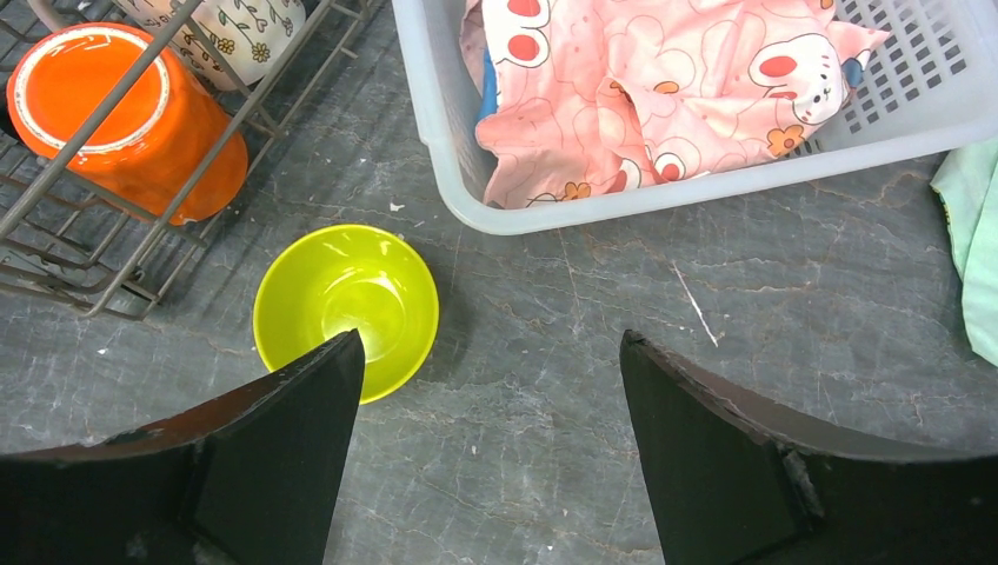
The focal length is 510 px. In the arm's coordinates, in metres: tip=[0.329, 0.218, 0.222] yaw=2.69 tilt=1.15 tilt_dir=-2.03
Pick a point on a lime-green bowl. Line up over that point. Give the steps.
Lime-green bowl: at (347, 281)
Spot straight below the gripper: (485, 386)
Offset right in the picture ≈ -0.098 m
Offset up in the picture ≈ 0.070 m
Picture right, in the arm's axes = (cos(yaw), sin(yaw)) = (cos(2.69), sin(2.69)) = (-0.900, 0.436)
Picture up, in the arm's axes = (-sin(yaw), cos(yaw)) = (-0.436, -0.900)
Move = offset right × picture right + offset up × picture up = -0.098 × (-0.900, 0.436) + 0.070 × (-0.436, -0.900) = (0.058, -0.106) m
Goal = tip + move = (0.329, 0.218) + (0.058, -0.106) = (0.387, 0.112) m
Length of the move = √(0.058² + (-0.106)²) = 0.121 m
Lined up before the move (within 0.02 m)? 0.121 ≥ 0.02, so no
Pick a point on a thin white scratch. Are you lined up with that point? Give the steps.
Thin white scratch: at (673, 261)
Spot straight below the gripper: (485, 386)
Offset right in the picture ≈ 0.138 m
Offset up in the picture ≈ 0.090 m
Picture right, in the arm's axes = (cos(yaw), sin(yaw)) = (cos(2.69), sin(2.69)) = (-0.900, 0.436)
Picture up, in the arm's axes = (-sin(yaw), cos(yaw)) = (-0.436, -0.900)
Move = offset right × picture right + offset up × picture up = 0.138 × (-0.900, 0.436) + 0.090 × (-0.436, -0.900) = (-0.163, -0.021) m
Goal = tip + move = (0.329, 0.218) + (-0.163, -0.021) = (0.166, 0.197) m
Length of the move = √((-0.163)² + (-0.021)²) = 0.164 m
Lined up (within 0.02 m)? 0.164 ≥ 0.02, so no
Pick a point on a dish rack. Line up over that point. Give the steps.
Dish rack: at (64, 224)
Spot straight below the gripper: (485, 386)
Offset right in the picture ≈ -0.311 m
Offset up in the picture ≈ 0.115 m
Picture right, in the arm's axes = (cos(yaw), sin(yaw)) = (cos(2.69), sin(2.69)) = (-0.900, 0.436)
Picture up, in the arm's axes = (-sin(yaw), cos(yaw)) = (-0.436, -0.900)
Move = offset right × picture right + offset up × picture up = -0.311 × (-0.900, 0.436) + 0.115 × (-0.436, -0.900) = (0.230, -0.239) m
Goal = tip + move = (0.329, 0.218) + (0.230, -0.239) = (0.559, -0.021) m
Length of the move = √(0.230² + (-0.239)²) = 0.332 m
Lined up before the move (within 0.02 m)? 0.332 ≥ 0.02, so no
